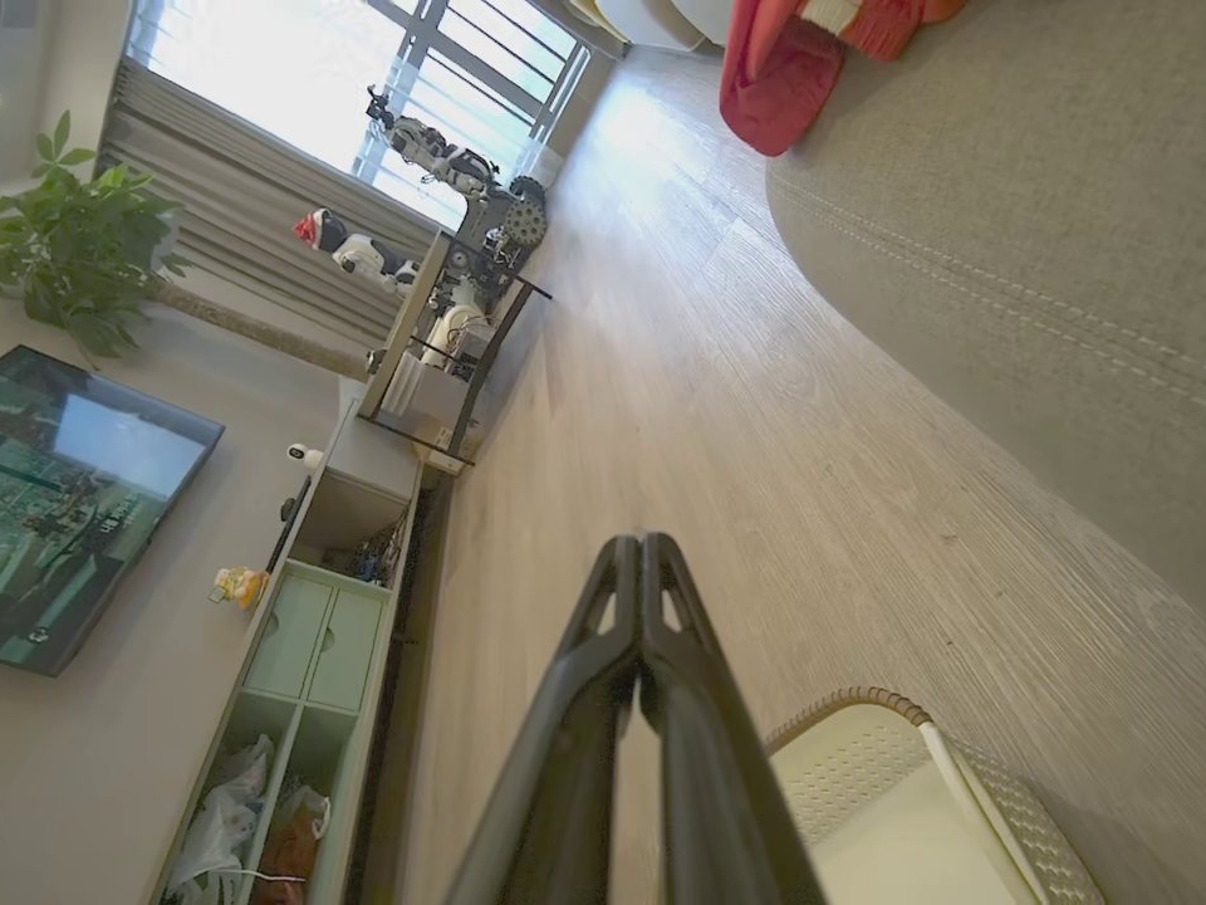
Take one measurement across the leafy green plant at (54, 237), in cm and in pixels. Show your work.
Actual span: about 82.6 cm
Edges: (0, 196), (142, 304)
Apparent span = sqrt((142 - 0)^2 + (304 - 196)^2) = 178 px
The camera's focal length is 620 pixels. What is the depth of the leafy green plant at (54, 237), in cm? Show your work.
Distance from the camera = focal length * actual span / apparent span = 620 * 82.6 / 178 = 287.7 cm
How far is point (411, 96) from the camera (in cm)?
329.4
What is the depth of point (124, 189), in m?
2.979
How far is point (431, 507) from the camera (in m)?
2.855
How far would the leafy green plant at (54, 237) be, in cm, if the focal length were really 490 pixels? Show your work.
Distance from the camera = focal length * actual span / apparent span = 490 * 82.6 / 178 = 227.4 cm
